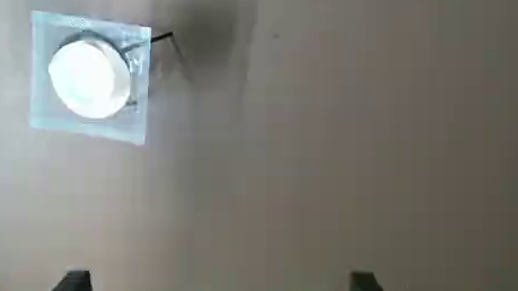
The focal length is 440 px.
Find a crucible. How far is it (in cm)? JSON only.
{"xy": [90, 77], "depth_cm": 44.8}
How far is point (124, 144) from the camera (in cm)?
61.3
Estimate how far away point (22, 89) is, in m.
0.599
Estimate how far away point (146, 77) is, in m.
0.452
